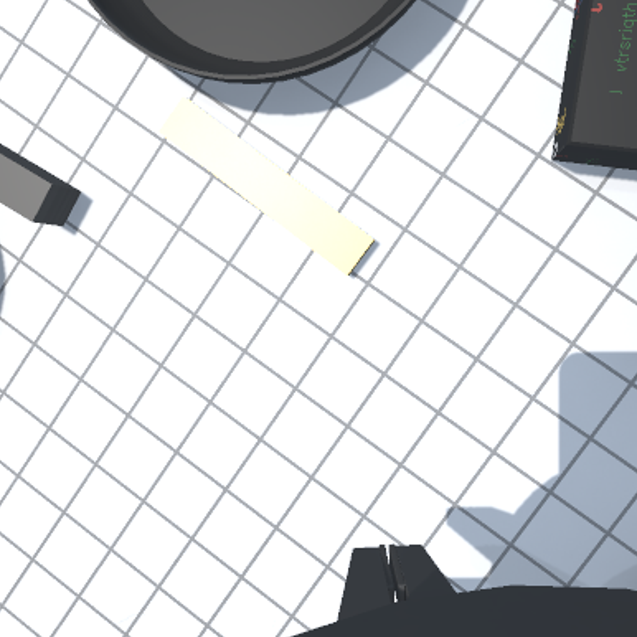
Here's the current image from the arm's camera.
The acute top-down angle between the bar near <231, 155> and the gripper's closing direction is 39°.
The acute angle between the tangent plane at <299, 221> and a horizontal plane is 0°.
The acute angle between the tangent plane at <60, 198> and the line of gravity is 0°.
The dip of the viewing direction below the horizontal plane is 79°.
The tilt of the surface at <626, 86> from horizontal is 0°.
